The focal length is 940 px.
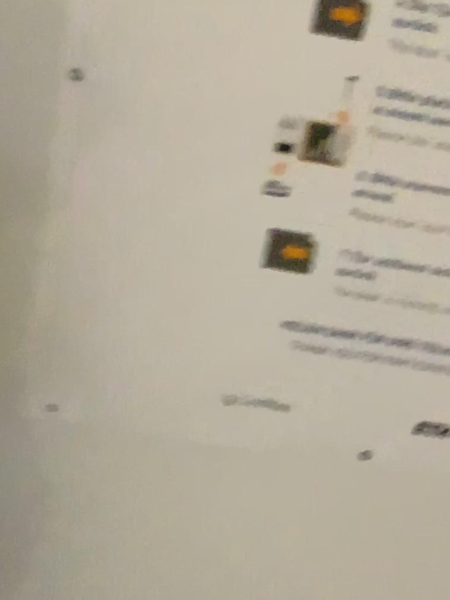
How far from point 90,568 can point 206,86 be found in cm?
66

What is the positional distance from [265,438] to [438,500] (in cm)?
26

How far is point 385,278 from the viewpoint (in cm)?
118

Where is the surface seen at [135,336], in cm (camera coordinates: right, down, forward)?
(-11, 5, 119)

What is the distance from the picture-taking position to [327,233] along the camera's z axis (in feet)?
3.82

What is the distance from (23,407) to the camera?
122cm

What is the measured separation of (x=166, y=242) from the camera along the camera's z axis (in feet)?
3.81

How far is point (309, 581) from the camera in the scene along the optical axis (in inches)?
51.5

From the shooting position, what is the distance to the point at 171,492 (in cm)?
126

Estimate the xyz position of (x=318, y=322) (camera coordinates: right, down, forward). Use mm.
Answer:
(119, 29, 1195)

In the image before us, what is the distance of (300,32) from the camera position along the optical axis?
43.3 inches

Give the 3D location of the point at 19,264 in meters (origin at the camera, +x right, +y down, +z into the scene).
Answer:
(-0.26, -0.04, 1.18)

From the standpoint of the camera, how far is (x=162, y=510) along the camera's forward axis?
50.0 inches

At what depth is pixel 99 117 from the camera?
1117 mm
